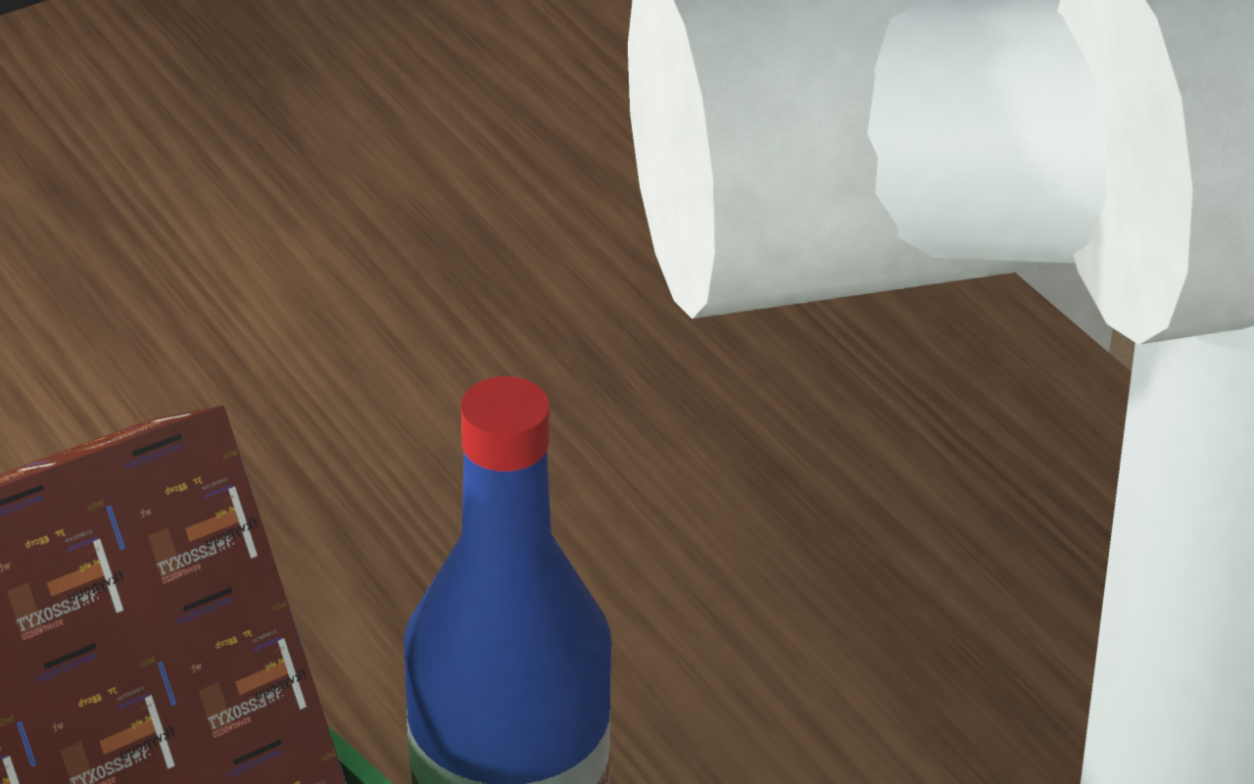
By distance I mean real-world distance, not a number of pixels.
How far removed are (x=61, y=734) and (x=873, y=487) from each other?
54.7cm

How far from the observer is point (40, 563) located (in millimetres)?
1010

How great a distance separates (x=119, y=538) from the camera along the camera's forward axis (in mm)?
1029

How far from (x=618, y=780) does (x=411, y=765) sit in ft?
0.620

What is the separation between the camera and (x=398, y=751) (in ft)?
4.350

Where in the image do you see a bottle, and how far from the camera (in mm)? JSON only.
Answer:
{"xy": [507, 621], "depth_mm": 1079}

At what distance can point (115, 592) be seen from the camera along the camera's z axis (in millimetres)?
1026

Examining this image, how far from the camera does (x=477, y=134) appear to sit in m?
1.664

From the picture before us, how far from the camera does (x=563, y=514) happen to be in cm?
144.0

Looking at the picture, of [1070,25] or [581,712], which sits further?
[581,712]

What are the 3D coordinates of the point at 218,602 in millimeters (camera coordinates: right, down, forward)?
(-140, 72, 1050)

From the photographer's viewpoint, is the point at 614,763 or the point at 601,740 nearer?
the point at 601,740

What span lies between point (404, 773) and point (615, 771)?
0.091 m

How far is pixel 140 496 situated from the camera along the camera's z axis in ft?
3.397

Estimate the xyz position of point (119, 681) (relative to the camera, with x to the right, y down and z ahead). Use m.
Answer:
(-0.170, 0.097, 1.023)

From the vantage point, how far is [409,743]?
3.739 ft

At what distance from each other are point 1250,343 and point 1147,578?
103 millimetres

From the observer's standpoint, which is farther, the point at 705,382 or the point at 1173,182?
the point at 705,382
